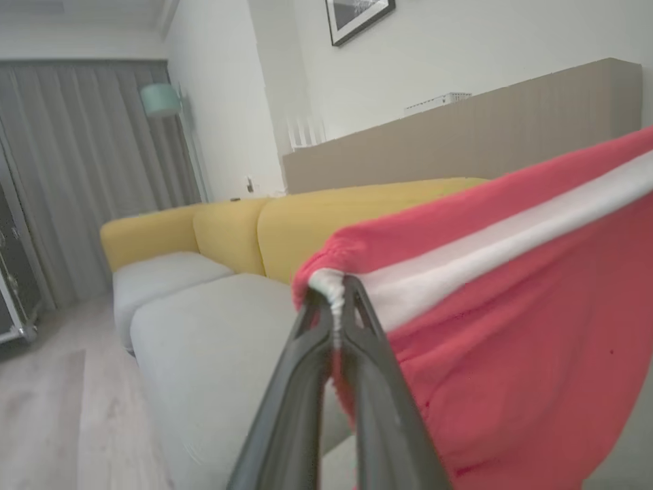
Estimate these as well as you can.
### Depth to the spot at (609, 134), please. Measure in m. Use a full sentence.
The camera is separated from the spot at (609, 134) by 0.691 meters.

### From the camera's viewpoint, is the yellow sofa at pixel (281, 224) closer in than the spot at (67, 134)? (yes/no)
yes

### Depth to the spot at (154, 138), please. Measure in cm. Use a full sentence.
Seen from the camera, the spot at (154, 138) lies at a depth of 315.7 centimeters.

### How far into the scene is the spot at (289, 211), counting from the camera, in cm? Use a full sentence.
Relative to the camera, the spot at (289, 211) sits at a depth of 134.8 centimeters.

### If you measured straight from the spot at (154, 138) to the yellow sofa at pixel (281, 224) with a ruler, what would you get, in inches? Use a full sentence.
The actual distance between the spot at (154, 138) and the yellow sofa at pixel (281, 224) is close to 96.1 inches.

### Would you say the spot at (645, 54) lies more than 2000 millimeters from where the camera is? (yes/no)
no

